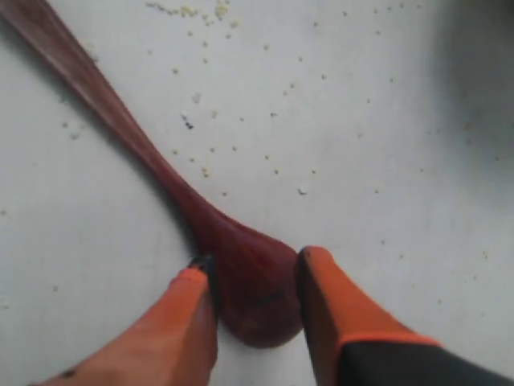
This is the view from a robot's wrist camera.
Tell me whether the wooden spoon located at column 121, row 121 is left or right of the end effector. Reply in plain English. Left, I think.
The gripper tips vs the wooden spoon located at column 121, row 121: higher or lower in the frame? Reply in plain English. The gripper tips are lower in the frame.
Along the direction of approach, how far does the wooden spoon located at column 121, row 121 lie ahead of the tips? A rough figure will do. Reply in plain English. 0.03 m in the pointing direction.
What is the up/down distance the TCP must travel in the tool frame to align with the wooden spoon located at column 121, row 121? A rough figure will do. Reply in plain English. Roughly 0.04 m up.
